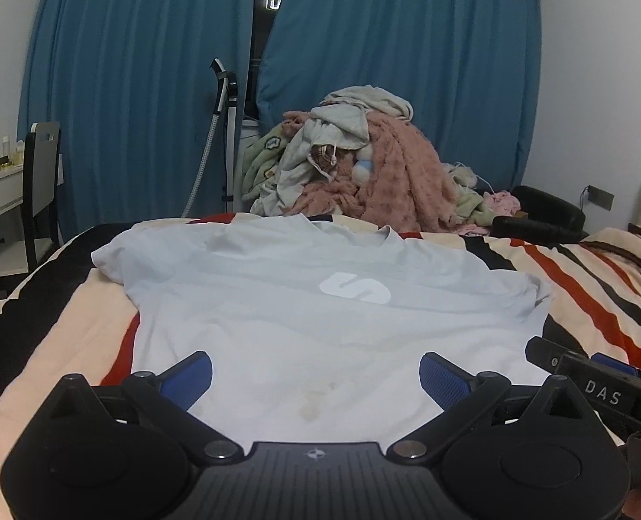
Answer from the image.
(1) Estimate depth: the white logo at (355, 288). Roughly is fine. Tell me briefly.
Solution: The white logo at (355, 288) sits about 0.5 m away.
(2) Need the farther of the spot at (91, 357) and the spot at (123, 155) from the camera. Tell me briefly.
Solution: the spot at (123, 155)
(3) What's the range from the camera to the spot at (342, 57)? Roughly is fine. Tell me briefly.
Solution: Roughly 1.4 m from the viewpoint.
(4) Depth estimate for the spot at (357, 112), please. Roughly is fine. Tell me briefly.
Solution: Somewhere near 1.2 m.
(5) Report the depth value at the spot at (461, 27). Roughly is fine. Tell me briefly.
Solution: The spot at (461, 27) sits about 1.4 m away.
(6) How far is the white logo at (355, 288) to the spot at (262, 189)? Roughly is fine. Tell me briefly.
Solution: Straight line: 1.0 m.
